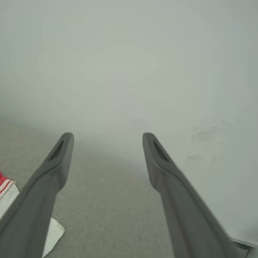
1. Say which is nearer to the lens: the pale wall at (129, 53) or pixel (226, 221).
I'd say the pale wall at (129, 53).
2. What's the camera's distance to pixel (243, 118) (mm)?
Close to 510 mm.
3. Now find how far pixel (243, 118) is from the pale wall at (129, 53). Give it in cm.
I get 35.7 cm.
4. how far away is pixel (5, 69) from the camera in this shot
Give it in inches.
That's 18.0 in.
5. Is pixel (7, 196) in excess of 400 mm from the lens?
no
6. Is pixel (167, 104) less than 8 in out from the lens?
no
